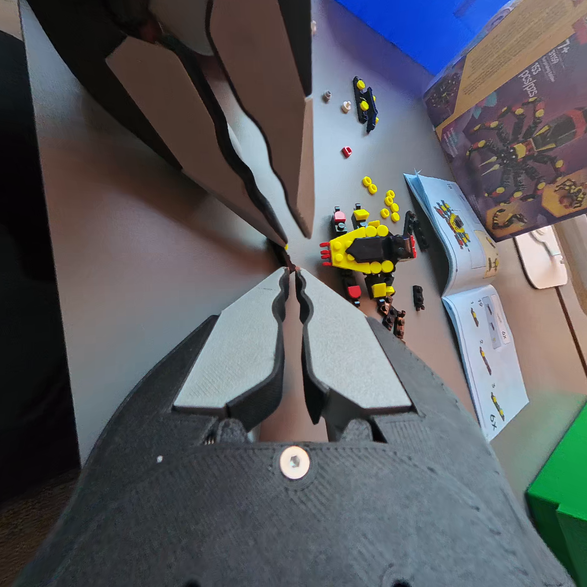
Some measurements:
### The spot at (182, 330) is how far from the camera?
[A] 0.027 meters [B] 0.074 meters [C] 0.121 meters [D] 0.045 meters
C

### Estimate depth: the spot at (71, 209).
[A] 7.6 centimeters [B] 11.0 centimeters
B

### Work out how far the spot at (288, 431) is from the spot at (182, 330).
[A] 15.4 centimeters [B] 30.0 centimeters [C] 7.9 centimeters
C

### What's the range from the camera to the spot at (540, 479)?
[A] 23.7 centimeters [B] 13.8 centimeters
A

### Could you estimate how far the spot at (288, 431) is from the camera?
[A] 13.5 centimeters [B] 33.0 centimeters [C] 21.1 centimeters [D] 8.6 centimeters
A

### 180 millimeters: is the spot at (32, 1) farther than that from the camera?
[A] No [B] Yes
A

